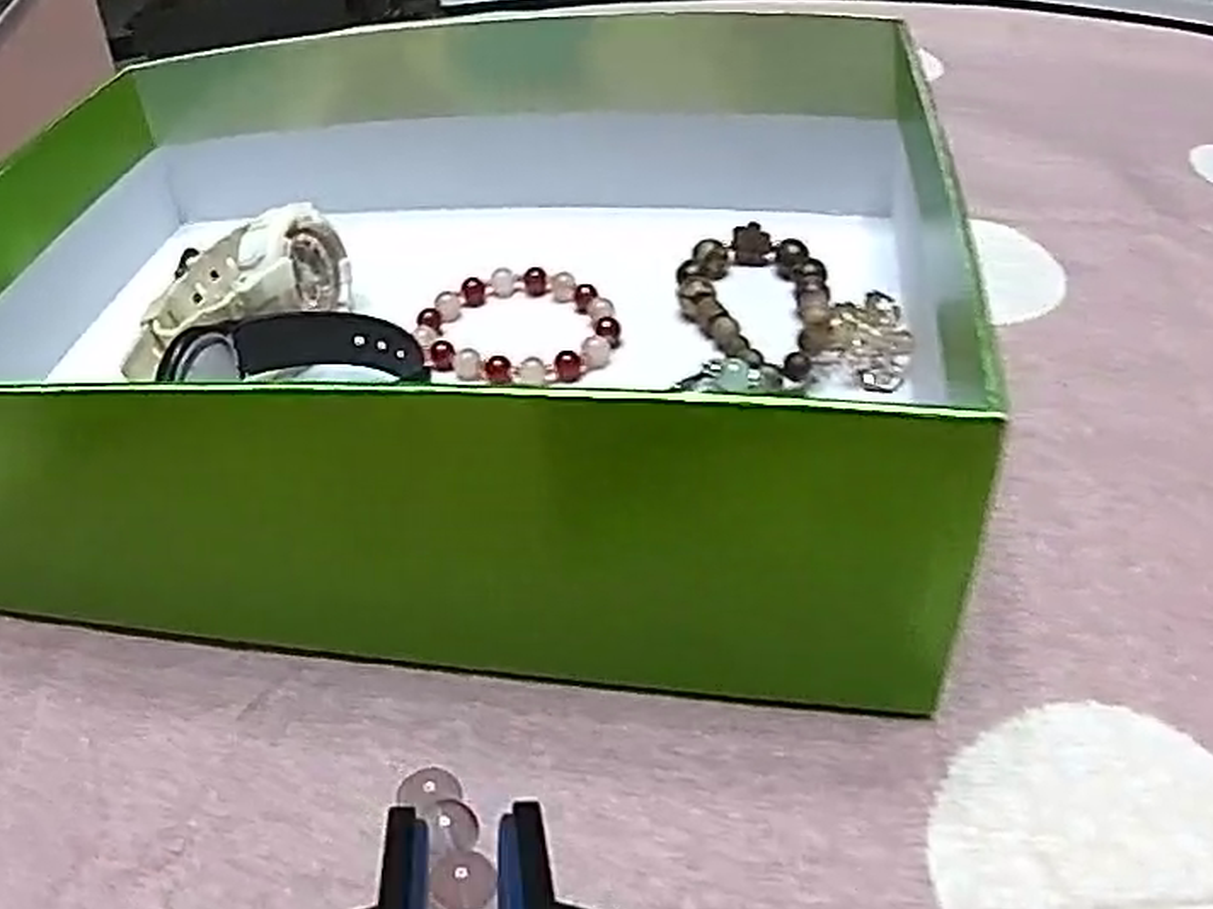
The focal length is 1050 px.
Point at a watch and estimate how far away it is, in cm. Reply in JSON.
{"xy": [290, 337], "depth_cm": 28.3}
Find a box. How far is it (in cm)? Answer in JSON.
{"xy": [620, 530], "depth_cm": 17.2}
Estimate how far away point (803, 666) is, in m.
0.186
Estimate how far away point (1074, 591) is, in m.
0.203
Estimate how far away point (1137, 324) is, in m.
0.263
